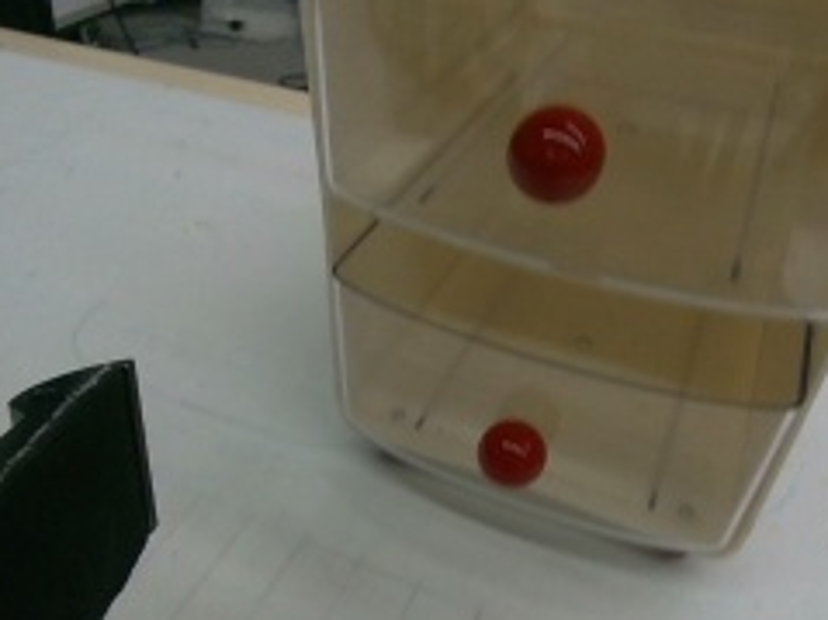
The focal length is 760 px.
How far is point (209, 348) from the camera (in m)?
0.299
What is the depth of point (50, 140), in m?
0.435
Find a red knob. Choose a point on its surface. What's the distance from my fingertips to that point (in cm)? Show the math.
Where the fingertips would meet: pixel (474, 403), depth ≈ 11.2 cm
Red knob: pixel (514, 448), depth ≈ 18.5 cm
Forward = object depth - fingertip depth = 18.5 - 11.2 = 7.3 cm
Right of the fingertips ≈ 1.6 cm
Down from the fingertips ≈ 1.5 cm
Straight-line distance = sqrt(forward^2 + right^2 + down^2) = sqrt(7.3^2 + 1.6^2 + 1.5^2) = 7.6 cm
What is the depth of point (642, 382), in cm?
18.1
